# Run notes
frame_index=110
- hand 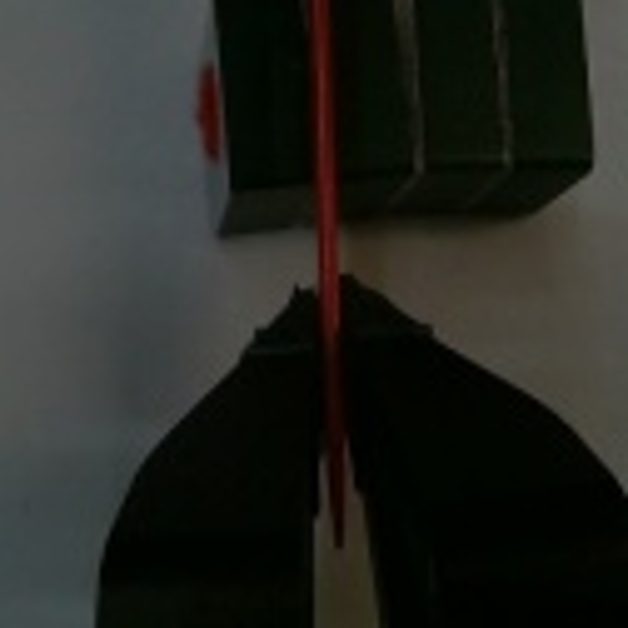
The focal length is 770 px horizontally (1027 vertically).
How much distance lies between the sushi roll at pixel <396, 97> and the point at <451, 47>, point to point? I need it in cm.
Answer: 1.4 centimetres.
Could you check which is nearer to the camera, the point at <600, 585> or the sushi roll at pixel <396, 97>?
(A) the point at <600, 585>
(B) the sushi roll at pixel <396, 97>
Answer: (A) the point at <600, 585>
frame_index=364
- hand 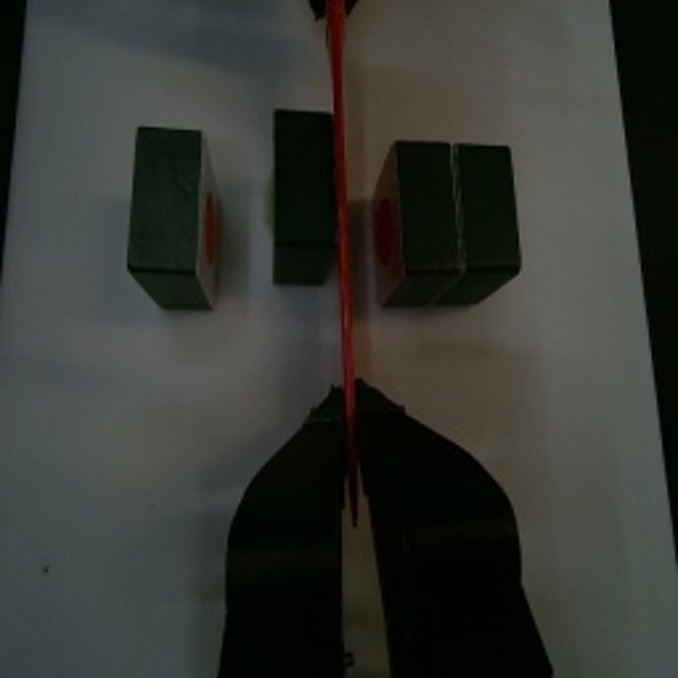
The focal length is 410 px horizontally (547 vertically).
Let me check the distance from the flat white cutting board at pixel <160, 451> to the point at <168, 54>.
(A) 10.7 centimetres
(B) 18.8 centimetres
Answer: (A) 10.7 centimetres
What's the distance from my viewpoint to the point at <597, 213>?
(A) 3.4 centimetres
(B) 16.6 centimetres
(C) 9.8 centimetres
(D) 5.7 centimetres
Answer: (B) 16.6 centimetres
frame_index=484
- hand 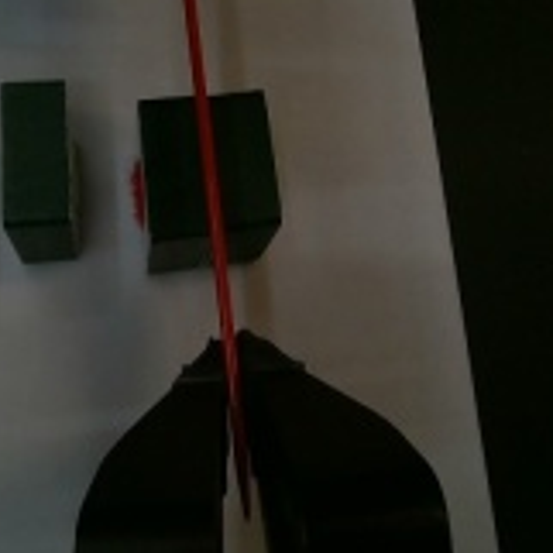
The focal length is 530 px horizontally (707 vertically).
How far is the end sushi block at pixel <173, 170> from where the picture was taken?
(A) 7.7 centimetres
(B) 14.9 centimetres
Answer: (B) 14.9 centimetres
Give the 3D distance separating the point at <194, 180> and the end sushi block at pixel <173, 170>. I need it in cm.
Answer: 0.6 centimetres.
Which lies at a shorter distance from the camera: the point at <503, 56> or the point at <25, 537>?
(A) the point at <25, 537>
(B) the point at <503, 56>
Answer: (A) the point at <25, 537>
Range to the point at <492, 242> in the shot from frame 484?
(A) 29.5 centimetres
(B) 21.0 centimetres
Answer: (B) 21.0 centimetres
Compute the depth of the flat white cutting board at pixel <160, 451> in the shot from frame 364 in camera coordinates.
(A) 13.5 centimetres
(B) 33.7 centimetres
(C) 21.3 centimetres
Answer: (A) 13.5 centimetres
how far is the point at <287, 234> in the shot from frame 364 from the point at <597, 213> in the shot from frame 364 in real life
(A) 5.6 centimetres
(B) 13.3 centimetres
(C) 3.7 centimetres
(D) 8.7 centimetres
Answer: (B) 13.3 centimetres
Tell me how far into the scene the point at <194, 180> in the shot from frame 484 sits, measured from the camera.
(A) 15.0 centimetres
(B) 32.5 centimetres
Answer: (A) 15.0 centimetres
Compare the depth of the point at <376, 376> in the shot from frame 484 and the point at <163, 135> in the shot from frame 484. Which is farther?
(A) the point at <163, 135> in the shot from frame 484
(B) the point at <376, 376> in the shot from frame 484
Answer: (B) the point at <376, 376> in the shot from frame 484
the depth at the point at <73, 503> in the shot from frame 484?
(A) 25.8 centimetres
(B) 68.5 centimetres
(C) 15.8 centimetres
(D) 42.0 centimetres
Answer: (C) 15.8 centimetres
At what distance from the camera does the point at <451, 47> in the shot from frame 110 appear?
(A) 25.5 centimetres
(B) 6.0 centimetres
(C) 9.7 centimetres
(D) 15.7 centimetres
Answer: (D) 15.7 centimetres
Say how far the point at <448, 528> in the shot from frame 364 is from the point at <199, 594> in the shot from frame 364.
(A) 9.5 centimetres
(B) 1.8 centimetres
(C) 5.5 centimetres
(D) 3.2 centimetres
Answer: (A) 9.5 centimetres
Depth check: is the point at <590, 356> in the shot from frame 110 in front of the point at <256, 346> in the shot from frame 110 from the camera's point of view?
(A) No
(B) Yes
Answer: (A) No
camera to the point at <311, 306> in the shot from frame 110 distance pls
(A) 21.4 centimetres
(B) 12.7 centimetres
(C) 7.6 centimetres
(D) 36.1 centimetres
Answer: (B) 12.7 centimetres
